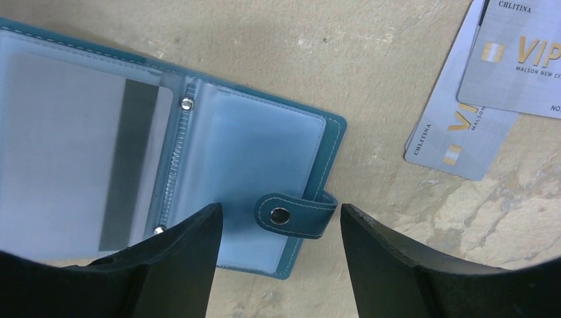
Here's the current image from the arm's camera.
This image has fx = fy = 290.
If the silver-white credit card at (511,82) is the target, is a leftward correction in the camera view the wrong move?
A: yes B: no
A
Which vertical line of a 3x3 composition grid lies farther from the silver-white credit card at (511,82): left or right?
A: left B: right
A
